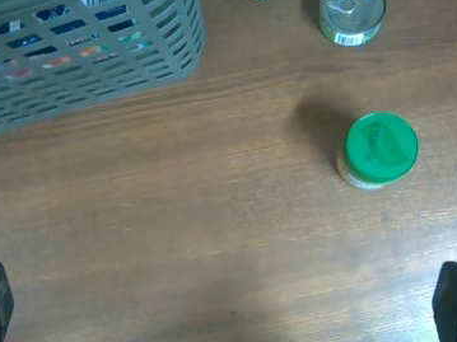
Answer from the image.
Prompt: Relative to the green-lidded jar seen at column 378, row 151, is steering to the left a move toward or away from it?
Response: away from

Prompt: To back away from the green-lidded jar, should the gripper move toward the left or right side of the image?
Response: left

